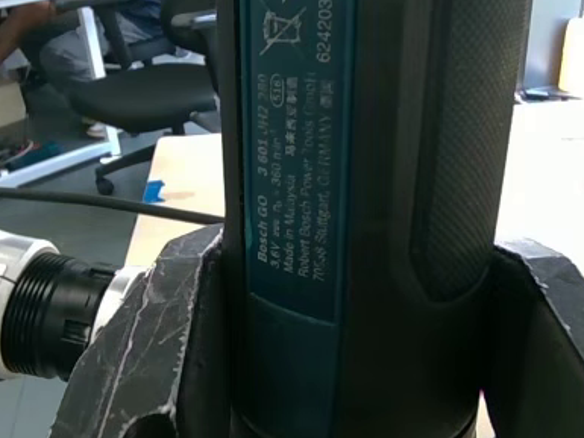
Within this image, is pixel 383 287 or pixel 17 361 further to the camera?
pixel 17 361

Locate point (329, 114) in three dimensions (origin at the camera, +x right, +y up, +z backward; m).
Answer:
(0.004, 0.011, -0.061)

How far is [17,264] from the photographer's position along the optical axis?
0.906 ft

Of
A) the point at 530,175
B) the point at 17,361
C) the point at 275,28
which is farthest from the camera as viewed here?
the point at 530,175

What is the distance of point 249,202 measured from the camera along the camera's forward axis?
7.1 cm

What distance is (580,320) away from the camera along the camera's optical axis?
66 millimetres

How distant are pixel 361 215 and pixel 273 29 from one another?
0.072 feet

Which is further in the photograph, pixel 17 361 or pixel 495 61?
pixel 17 361

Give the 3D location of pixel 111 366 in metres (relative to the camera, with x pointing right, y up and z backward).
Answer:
(-0.019, -0.015, -0.064)

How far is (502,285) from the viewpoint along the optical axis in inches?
3.10

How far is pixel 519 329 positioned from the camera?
0.245ft

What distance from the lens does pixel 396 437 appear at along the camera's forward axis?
0.257 ft

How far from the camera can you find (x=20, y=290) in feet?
0.884

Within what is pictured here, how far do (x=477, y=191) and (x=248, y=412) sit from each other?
0.044m

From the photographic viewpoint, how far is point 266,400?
8.1 centimetres

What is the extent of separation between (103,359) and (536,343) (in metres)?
0.049

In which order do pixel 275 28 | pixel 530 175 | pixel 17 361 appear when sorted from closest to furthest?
pixel 275 28 < pixel 17 361 < pixel 530 175

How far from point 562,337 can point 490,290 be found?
0.015 m

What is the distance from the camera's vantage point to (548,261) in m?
0.076

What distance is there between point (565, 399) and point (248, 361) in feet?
0.128

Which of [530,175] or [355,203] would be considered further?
[530,175]

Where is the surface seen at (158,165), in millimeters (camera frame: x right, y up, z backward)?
(-138, 56, -619)

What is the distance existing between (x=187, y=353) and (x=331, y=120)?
0.029m
